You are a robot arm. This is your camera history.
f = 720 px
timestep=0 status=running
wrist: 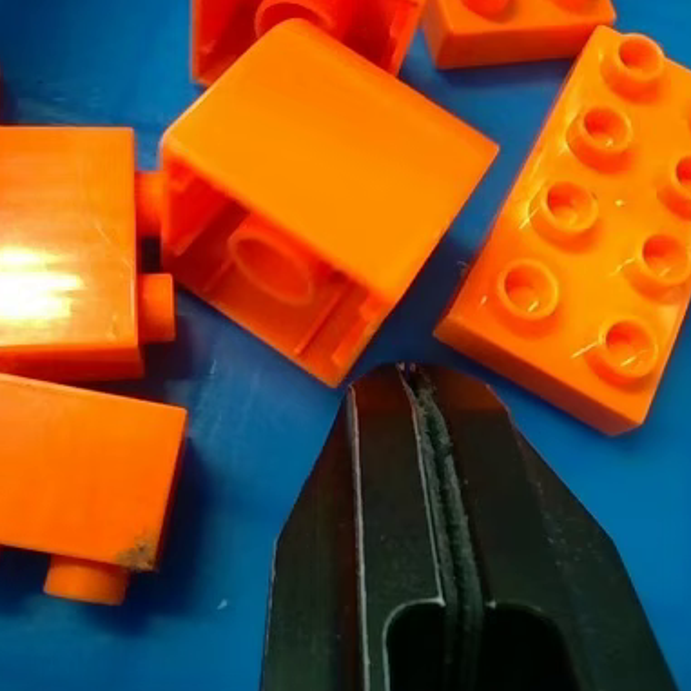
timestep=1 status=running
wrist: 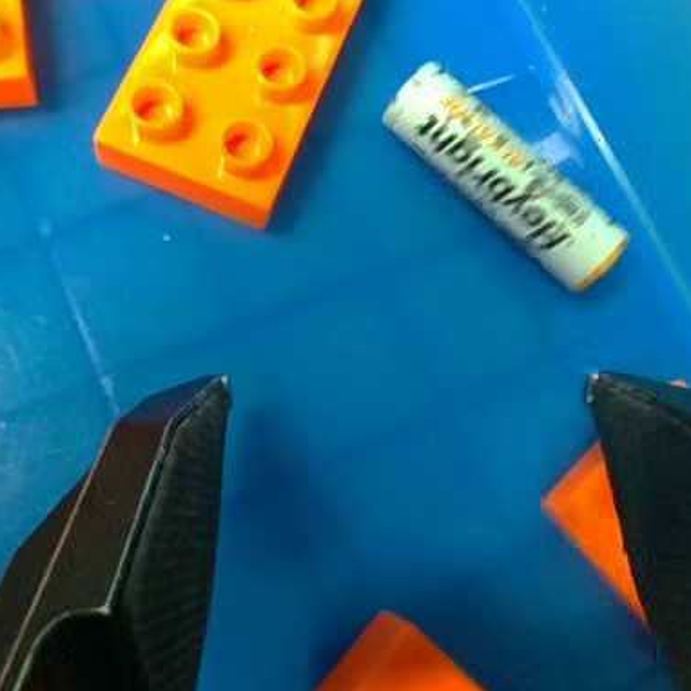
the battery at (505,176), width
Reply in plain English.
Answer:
Looks like 1.3 centimeters.
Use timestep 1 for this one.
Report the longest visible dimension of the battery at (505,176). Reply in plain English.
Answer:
Maybe 4.7 centimeters.
